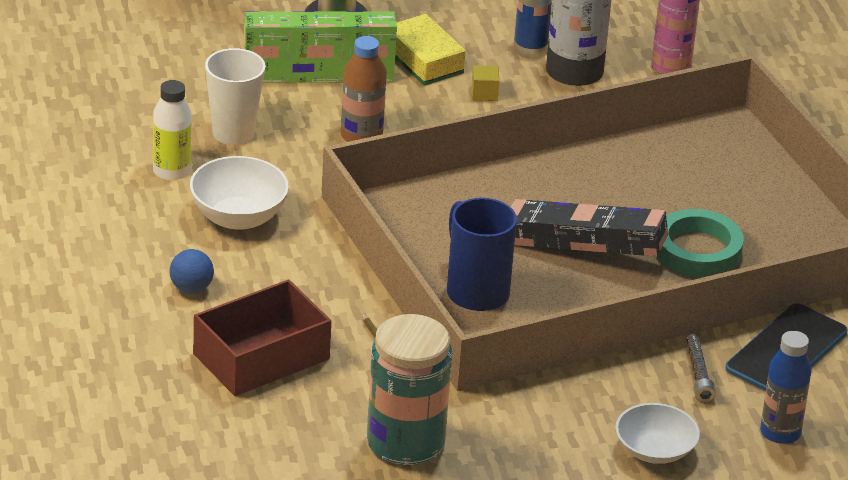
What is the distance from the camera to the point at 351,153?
4.088 metres

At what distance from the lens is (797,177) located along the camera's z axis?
4202 mm

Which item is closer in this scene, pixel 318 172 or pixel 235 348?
pixel 235 348

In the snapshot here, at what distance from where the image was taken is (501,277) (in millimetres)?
3930

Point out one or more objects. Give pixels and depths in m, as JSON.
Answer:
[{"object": "phone", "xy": [769, 342], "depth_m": 3.924}, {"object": "sponge", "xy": [428, 50], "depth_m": 4.321}]

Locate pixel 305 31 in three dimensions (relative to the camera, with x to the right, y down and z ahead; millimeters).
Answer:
(-151, -266, 4265)

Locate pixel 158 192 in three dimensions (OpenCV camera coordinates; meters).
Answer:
(-0.326, -0.058, 4.106)

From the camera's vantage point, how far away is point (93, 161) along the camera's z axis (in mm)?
4150

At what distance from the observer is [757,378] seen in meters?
3.870

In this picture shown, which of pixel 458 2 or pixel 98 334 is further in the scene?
pixel 458 2

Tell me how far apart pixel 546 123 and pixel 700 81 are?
21.9 cm

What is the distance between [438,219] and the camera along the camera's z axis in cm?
408.9

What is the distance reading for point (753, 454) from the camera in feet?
12.381

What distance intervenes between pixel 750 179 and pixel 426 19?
19.49 inches

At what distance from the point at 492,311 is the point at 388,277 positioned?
0.426ft

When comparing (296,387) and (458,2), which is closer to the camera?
(296,387)

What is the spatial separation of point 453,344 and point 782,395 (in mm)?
378

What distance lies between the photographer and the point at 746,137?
167.94 inches
